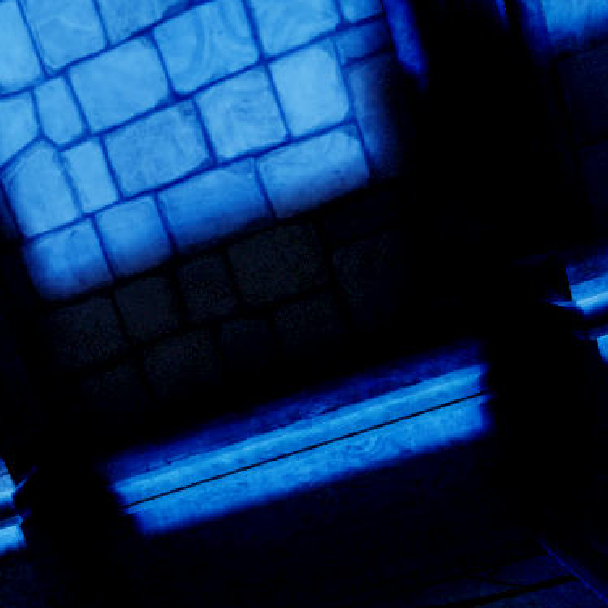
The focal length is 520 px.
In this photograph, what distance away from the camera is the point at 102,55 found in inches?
96.3

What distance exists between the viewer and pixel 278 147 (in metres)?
2.52

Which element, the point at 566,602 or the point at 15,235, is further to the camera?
the point at 15,235

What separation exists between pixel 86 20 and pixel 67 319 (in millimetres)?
1349

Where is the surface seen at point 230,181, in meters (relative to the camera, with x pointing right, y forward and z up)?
(-0.36, 2.50, 0.55)

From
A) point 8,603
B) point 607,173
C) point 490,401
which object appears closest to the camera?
point 8,603

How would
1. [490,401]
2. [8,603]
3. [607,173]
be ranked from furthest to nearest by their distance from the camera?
[490,401]
[607,173]
[8,603]

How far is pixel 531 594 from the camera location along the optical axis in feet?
6.61

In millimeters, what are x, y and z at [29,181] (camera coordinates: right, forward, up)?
(-1315, 2405, 573)

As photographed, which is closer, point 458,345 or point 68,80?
point 458,345

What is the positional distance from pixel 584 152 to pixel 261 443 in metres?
1.68

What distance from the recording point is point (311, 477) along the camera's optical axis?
7.76 feet

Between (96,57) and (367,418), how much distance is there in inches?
80.5

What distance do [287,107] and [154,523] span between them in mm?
2033

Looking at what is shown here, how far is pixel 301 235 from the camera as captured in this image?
8.32ft

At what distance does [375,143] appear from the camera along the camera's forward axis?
8.45ft

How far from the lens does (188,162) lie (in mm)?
2483

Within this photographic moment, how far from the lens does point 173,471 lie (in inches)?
85.0

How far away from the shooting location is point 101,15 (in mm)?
2442

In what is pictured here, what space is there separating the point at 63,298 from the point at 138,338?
1.38 ft

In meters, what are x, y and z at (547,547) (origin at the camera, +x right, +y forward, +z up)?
(0.99, 2.19, -1.02)

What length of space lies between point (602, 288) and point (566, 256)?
6.1 inches
